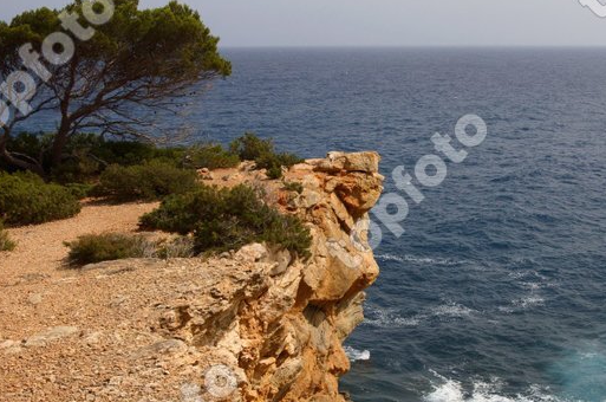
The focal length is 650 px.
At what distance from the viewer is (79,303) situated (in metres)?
14.2

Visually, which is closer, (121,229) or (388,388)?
(121,229)

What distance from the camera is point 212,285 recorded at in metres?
14.2

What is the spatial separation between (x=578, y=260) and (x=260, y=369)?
25161 mm

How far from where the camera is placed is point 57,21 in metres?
23.5

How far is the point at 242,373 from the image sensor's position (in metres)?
12.8

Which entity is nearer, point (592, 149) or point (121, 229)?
point (121, 229)

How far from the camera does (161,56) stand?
2508cm

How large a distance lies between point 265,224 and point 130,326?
4.92m

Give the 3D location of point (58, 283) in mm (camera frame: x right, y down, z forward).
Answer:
(-5211, 1799, 15445)

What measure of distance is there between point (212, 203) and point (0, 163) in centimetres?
1102

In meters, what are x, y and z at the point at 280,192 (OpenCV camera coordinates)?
(-0.59, -0.26, 19.97)

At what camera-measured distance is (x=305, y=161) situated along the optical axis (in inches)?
924

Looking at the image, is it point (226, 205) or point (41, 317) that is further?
point (226, 205)

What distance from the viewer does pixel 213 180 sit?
74.4 feet

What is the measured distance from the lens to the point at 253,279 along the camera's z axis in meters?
14.9

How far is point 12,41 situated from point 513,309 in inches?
906

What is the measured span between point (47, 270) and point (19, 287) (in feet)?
3.91

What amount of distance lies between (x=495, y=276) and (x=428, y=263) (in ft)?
13.3

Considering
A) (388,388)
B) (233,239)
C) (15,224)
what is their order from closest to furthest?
(233,239), (15,224), (388,388)

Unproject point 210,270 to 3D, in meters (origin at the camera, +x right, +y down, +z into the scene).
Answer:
(-1.96, 1.54, 15.09)

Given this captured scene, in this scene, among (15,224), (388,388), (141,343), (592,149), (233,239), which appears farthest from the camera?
(592,149)

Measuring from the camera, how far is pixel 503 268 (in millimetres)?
34105
